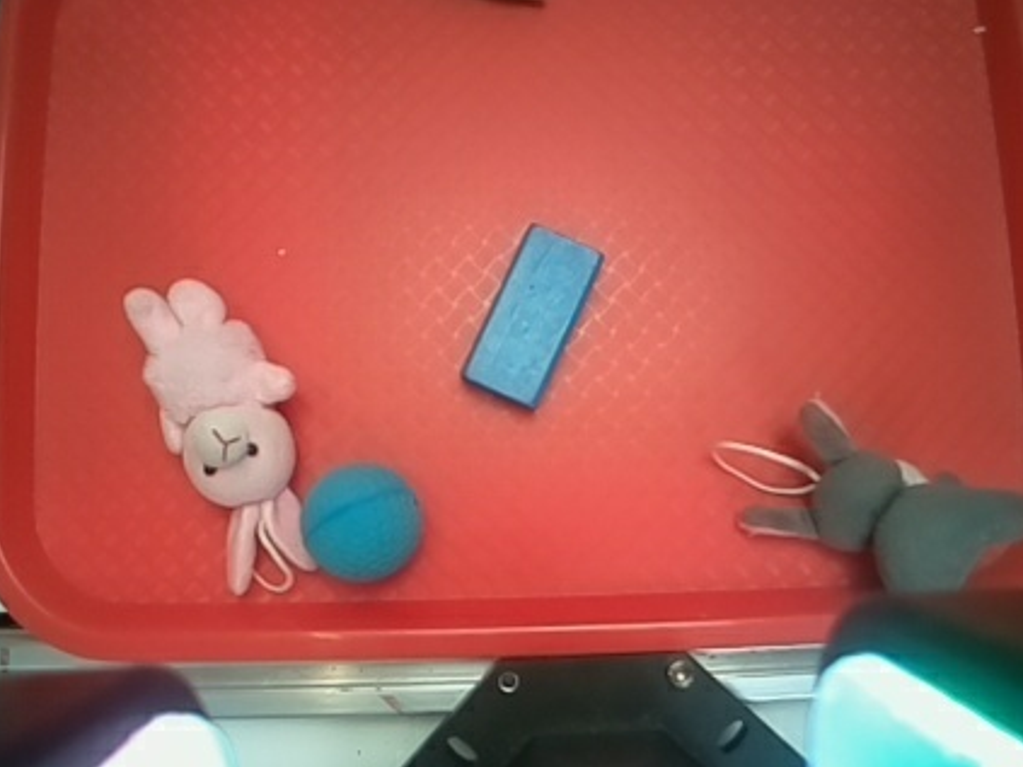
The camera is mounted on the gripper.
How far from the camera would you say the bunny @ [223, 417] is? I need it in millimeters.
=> 258
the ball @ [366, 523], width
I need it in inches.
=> 1.5
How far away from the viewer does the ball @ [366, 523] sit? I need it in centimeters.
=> 25.0
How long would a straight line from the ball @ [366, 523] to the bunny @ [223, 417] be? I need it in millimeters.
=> 60
